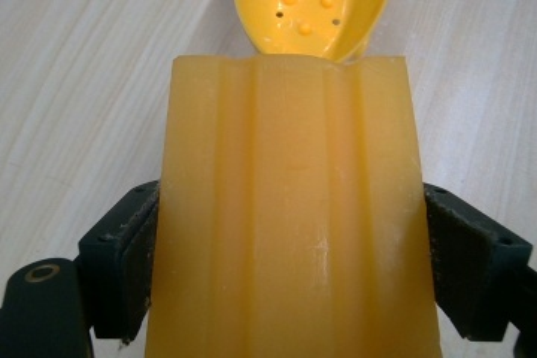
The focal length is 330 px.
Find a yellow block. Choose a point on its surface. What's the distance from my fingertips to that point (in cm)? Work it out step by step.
Where the fingertips would meet: at (284, 200), depth ≈ 11.4 cm
Yellow block: at (293, 275), depth ≈ 7.5 cm
Forward = object depth − fingertip depth = 7.5 − 11.4 = -3.9 cm
Right of the fingertips ≈ -0.1 cm
Down from the fingertips ≈ 1.5 cm
Total distance = √(forward² + right² + down²) = √((-3.9)² + (-0.1)² + 1.5²) = 4.2 cm
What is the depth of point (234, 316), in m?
0.07
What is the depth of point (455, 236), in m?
0.07
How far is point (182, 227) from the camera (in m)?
0.08
